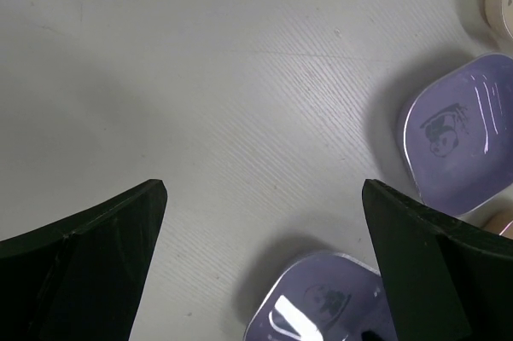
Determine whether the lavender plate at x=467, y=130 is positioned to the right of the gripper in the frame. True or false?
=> true
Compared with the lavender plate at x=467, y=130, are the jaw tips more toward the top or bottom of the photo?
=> bottom
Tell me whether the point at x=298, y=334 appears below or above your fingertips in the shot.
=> below
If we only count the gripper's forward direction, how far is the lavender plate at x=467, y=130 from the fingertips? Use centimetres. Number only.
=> 15
